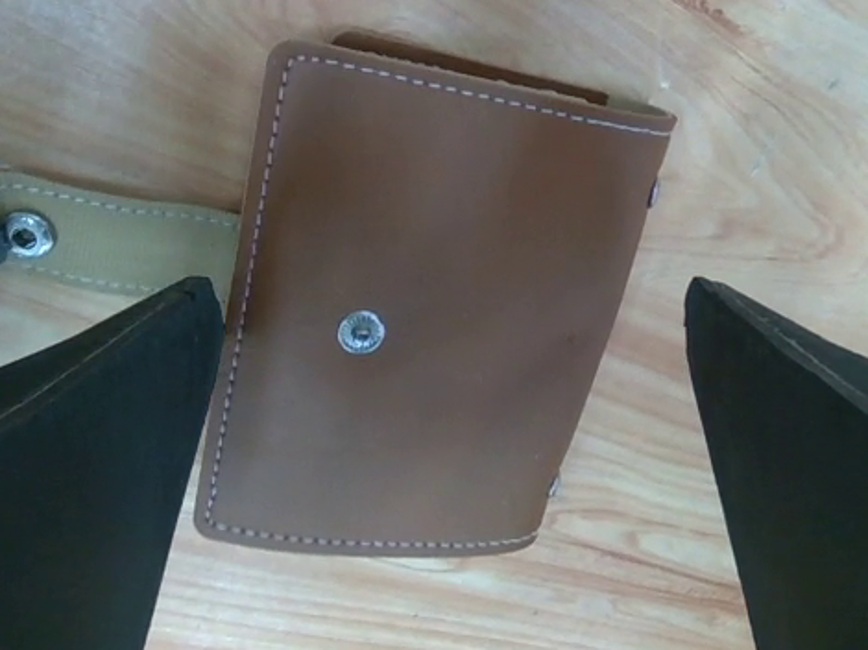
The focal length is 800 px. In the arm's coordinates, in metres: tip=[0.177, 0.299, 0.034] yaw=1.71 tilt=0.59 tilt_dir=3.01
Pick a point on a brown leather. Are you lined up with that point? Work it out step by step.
Brown leather: pixel (447, 194)
Where the gripper would land: (420, 301)
Error right in the image: about 0.006 m
Error up in the image: about 0.020 m
Image right, in the arm's axes = (cos(yaw), sin(yaw)) = (cos(1.71), sin(1.71)) = (-0.139, 0.990)
Image up, in the arm's axes = (-sin(yaw), cos(yaw)) = (-0.990, -0.139)
Move = error right * image right + error up * image up = 0.006 * (-0.139, 0.990) + 0.020 * (-0.990, -0.139) = (-0.021, 0.003) m
New position = tip + move = (0.177, 0.299) + (-0.021, 0.003) = (0.156, 0.302) m
Distance to move = sqrt((-0.021)^2 + 0.003^2) = 0.021 m
Lined up (within 0.02 m)? 0.021 >= 0.02, so no
